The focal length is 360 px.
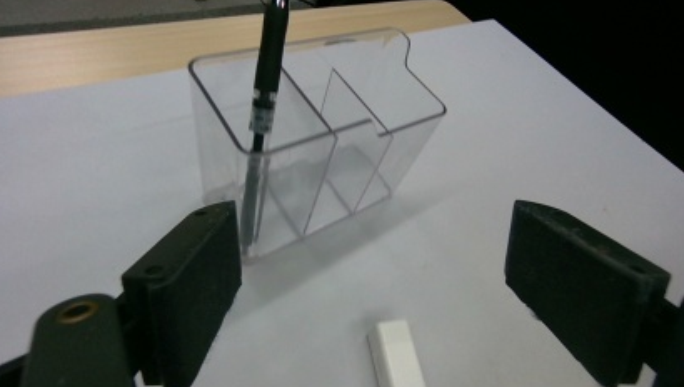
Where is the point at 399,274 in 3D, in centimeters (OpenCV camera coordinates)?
(3.8, 5.3, 23.8)

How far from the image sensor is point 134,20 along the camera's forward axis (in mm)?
1367

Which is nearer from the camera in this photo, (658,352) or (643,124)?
(658,352)

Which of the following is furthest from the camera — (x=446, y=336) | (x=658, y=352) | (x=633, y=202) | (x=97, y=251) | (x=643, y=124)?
(x=643, y=124)

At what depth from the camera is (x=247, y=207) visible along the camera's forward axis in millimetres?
167

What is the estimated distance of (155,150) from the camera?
0.816 feet

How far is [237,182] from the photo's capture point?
0.501ft

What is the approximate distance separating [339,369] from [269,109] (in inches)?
5.61

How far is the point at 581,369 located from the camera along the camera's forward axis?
0.754 feet

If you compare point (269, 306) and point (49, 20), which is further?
point (49, 20)

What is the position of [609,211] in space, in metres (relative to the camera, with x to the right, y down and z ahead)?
(0.247, 0.016, 0.330)

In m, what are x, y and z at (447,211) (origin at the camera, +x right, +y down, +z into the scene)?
(0.082, 0.014, 0.281)

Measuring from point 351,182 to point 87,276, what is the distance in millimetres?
150

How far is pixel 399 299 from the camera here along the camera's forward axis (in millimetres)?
228

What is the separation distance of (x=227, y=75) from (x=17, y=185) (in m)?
0.148

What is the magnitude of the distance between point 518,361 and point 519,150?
20.3cm

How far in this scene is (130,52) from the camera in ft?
1.075

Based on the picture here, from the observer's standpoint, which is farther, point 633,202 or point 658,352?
point 633,202

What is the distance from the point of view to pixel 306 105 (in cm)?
17.0

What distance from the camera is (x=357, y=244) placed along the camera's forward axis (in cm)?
24.4

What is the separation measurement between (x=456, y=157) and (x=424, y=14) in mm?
298

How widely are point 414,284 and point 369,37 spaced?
156 mm

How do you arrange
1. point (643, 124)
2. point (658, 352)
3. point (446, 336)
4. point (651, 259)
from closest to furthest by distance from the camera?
point (658, 352) → point (446, 336) → point (651, 259) → point (643, 124)
